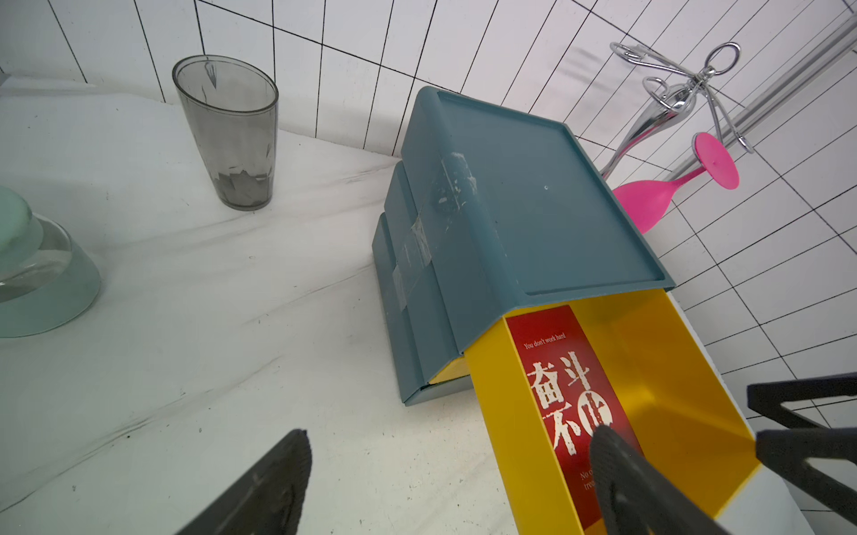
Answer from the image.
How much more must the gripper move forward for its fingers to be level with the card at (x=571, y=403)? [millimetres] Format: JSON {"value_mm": 103}
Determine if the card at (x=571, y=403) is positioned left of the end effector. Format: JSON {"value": false}
